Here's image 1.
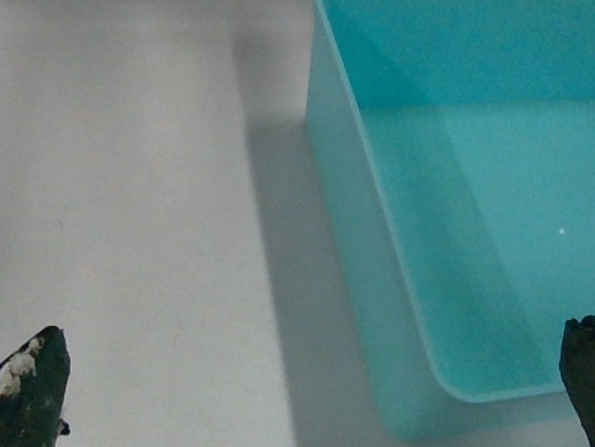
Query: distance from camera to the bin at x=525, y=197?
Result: About 0.400 meters.
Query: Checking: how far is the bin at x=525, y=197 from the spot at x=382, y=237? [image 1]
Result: About 0.179 meters.
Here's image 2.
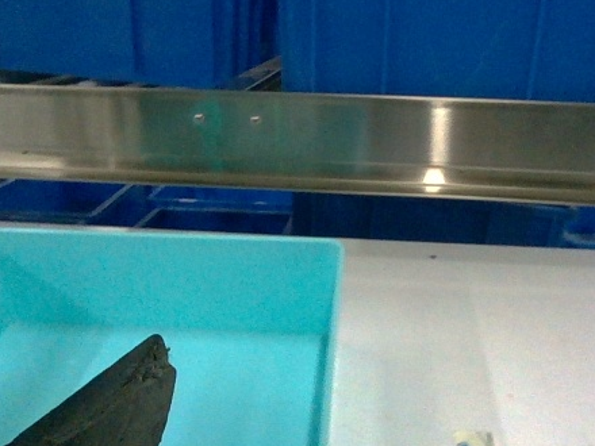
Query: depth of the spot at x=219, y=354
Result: About 0.469 meters.
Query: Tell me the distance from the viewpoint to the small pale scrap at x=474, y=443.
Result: About 0.375 meters.
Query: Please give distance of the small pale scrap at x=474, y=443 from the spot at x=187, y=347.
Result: About 0.249 meters.
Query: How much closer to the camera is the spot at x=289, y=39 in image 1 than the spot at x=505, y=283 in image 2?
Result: 0.075 meters.
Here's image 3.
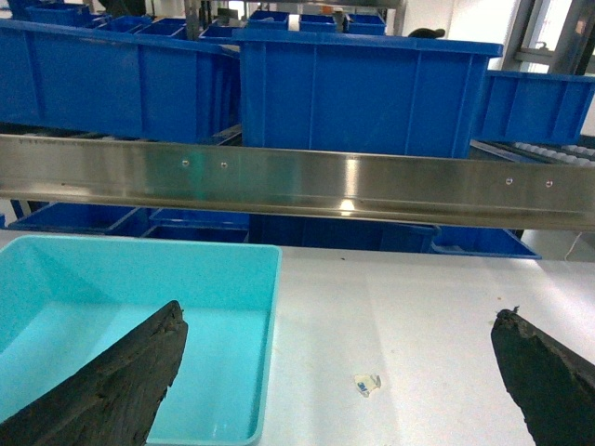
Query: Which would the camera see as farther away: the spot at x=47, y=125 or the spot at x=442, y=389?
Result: The spot at x=47, y=125.
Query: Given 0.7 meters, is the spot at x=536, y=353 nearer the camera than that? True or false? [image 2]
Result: True.
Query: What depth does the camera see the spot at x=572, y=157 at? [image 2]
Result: About 0.509 meters.
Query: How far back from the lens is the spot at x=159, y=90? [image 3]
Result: About 0.639 meters.
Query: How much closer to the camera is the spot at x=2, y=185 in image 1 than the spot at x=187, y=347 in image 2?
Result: 0.121 meters.
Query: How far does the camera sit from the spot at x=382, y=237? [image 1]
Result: About 0.262 meters.
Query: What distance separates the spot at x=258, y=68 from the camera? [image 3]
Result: About 0.497 meters.
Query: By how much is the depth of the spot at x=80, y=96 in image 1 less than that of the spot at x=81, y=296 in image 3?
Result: 0.072 meters.
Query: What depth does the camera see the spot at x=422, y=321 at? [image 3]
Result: About 0.492 meters.
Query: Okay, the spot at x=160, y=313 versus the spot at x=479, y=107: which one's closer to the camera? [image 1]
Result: The spot at x=160, y=313.
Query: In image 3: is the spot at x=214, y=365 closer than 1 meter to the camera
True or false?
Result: True.
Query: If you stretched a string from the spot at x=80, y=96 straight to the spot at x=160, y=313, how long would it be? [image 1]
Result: About 0.176 meters.
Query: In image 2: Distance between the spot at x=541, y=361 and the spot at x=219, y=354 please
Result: About 0.277 meters.
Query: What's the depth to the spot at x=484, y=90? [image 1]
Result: About 0.432 meters.
